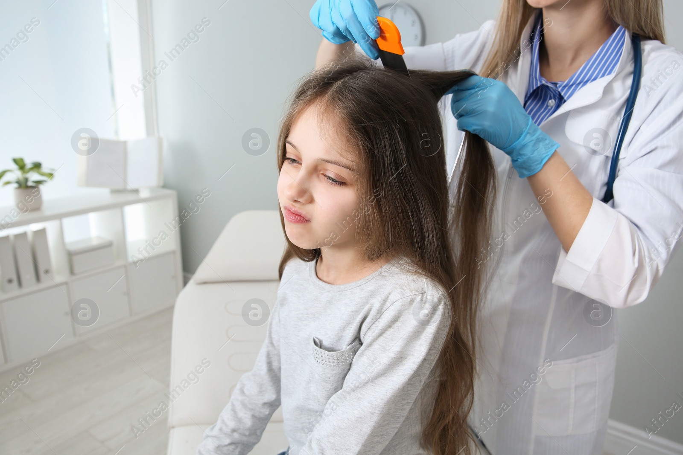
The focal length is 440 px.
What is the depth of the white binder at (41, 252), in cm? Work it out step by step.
Endpoints: (38, 229), (46, 282)
Physical size ≈ 26.2 cm
Size in pixels = √((46 − 38)² + (282 − 229)²) = 54 px
Distance from the camera = focal length × physical size ÷ size in pixels = 440 × 26.2 ÷ 54 = 213.5 cm
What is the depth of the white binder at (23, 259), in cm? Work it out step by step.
Endpoints: (20, 233), (30, 286)
Physical size ≈ 25.7 cm
Size in pixels = √((30 − 20)² + (286 − 233)²) = 54 px
Distance from the camera = focal length × physical size ÷ size in pixels = 440 × 25.7 ÷ 54 = 209.4 cm
